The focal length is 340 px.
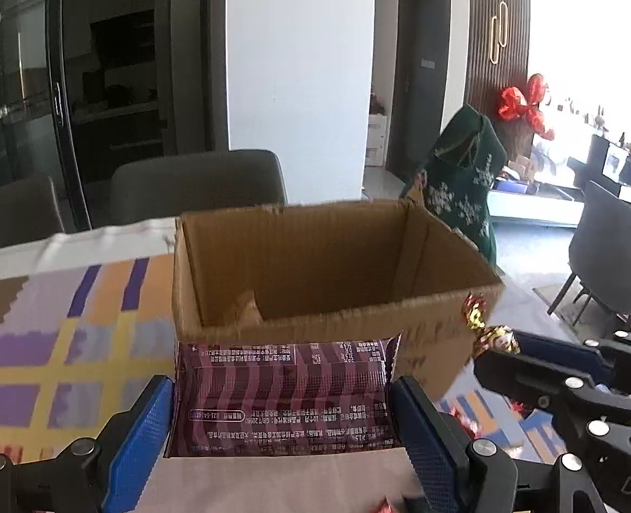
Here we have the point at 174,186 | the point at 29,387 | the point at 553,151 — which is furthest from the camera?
the point at 553,151

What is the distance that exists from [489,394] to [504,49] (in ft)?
9.019

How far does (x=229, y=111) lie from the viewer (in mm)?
1227

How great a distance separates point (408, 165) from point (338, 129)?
2.267 m

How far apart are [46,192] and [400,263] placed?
0.798 m

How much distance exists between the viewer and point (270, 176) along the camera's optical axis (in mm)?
692

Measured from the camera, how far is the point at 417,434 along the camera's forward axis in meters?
0.091

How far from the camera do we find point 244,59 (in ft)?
3.706

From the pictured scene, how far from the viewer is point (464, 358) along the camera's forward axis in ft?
0.860

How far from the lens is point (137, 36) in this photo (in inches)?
96.51

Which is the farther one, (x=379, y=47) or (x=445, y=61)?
(x=379, y=47)

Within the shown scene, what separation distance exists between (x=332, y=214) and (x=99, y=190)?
3212 millimetres

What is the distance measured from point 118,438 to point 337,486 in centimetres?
22.3

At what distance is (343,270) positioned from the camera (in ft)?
1.175

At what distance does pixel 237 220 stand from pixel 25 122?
3.061 m

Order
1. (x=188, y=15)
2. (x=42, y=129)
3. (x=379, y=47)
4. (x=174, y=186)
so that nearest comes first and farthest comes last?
(x=174, y=186) < (x=188, y=15) < (x=42, y=129) < (x=379, y=47)

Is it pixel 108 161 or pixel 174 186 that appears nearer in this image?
pixel 174 186

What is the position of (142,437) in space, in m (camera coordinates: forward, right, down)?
(0.073, -0.047, 0.049)

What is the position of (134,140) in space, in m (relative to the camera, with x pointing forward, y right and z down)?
(2.824, -1.743, -1.197)

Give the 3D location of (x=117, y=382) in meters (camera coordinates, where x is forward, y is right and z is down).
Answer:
(0.288, -0.205, 0.129)

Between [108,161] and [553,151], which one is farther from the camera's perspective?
[108,161]

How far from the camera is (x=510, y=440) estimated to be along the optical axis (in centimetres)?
26.1

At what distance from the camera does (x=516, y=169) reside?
7.581 ft
